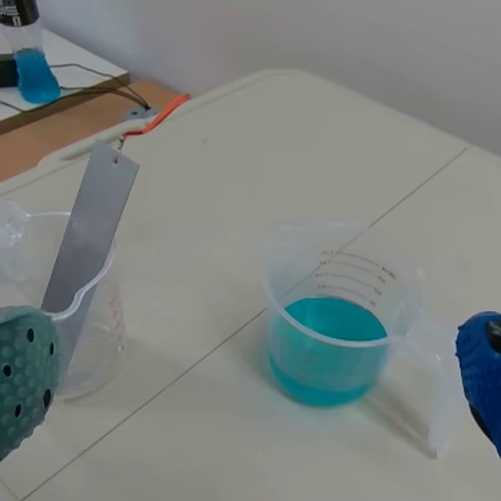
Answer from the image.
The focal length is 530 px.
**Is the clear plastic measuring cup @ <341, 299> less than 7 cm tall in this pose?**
nope

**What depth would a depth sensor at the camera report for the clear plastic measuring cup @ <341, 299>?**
35.1 cm

